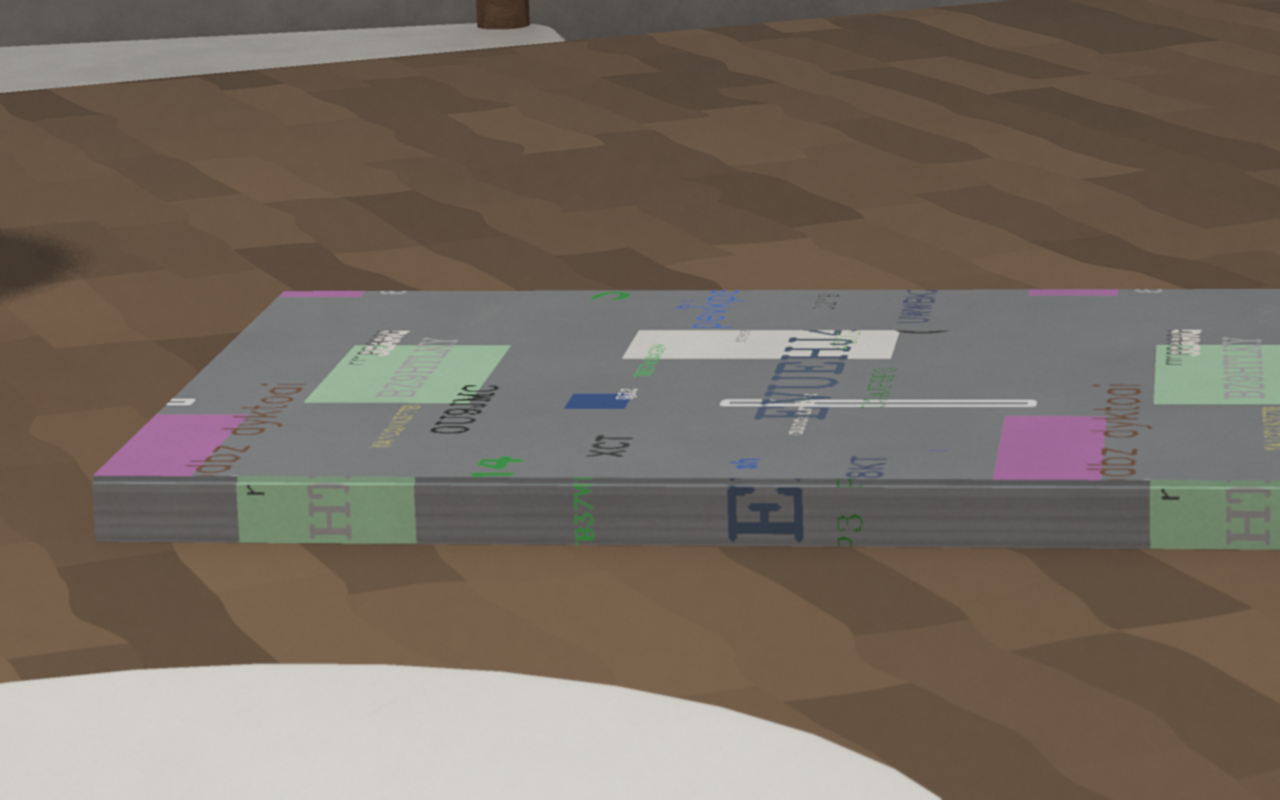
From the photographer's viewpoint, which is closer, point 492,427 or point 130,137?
point 492,427

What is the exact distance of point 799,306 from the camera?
69.8cm

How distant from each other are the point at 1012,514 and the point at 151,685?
154 mm

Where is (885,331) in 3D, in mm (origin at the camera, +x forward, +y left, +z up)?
(677, -42, 12)

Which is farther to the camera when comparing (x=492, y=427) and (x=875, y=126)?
(x=875, y=126)

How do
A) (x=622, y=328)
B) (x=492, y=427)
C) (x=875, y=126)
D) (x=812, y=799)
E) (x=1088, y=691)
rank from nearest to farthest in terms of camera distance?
1. (x=812, y=799)
2. (x=1088, y=691)
3. (x=492, y=427)
4. (x=622, y=328)
5. (x=875, y=126)

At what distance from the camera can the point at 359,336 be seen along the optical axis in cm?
68.6

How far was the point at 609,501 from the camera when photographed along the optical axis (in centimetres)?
58.8

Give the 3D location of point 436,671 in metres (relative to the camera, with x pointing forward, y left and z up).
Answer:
(0.477, 0.024, -0.032)

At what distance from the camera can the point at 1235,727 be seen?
500mm

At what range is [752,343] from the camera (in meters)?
0.67

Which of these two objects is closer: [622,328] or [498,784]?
[498,784]

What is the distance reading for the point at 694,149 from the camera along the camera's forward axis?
909 millimetres

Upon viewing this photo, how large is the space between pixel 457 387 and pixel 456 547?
0.06 metres

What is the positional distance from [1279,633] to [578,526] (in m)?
0.11

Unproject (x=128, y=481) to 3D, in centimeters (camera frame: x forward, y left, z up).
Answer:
(59.9, 7.7, -1.2)

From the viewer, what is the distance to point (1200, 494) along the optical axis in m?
0.58

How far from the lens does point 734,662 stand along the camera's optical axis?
0.53 m

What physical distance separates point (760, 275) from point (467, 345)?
0.11 meters

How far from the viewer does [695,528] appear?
588 mm

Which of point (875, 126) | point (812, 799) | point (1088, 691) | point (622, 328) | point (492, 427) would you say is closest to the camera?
point (812, 799)

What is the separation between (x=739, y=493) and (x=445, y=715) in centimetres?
12.6

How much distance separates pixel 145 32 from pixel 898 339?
317.8cm
